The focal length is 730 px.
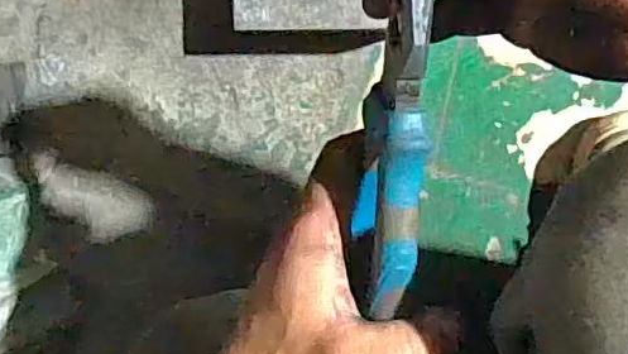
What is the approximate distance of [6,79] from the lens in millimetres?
742

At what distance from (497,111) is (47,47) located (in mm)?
458

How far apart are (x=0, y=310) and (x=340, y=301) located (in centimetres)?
46.1

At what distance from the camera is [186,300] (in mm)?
745

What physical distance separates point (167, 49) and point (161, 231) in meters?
0.19

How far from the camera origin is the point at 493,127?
676mm

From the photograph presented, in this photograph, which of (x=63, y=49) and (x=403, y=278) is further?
(x=63, y=49)

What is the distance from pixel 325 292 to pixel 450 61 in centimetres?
41.2

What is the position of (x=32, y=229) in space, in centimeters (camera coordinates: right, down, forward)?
(-28.6, 5.3, 74.6)

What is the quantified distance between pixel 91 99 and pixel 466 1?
0.52 meters

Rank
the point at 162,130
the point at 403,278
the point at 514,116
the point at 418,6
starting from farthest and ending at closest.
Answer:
the point at 162,130 → the point at 514,116 → the point at 403,278 → the point at 418,6

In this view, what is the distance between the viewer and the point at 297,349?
317 mm

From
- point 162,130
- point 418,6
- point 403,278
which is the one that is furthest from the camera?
point 162,130

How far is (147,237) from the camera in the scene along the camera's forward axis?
76.1cm

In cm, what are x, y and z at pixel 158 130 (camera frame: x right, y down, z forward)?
(-15.8, -4.7, 74.1)

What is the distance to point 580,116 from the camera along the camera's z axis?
0.66 m

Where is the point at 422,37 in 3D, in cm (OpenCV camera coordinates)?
(4.2, -5.4, 27.6)

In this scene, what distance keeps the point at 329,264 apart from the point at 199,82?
439 mm

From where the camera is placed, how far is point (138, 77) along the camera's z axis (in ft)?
2.41

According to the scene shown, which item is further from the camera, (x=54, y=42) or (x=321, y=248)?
(x=54, y=42)

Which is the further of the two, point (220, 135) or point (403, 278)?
point (220, 135)

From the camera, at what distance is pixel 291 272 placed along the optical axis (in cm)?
32.4

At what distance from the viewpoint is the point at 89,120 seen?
76.7 centimetres
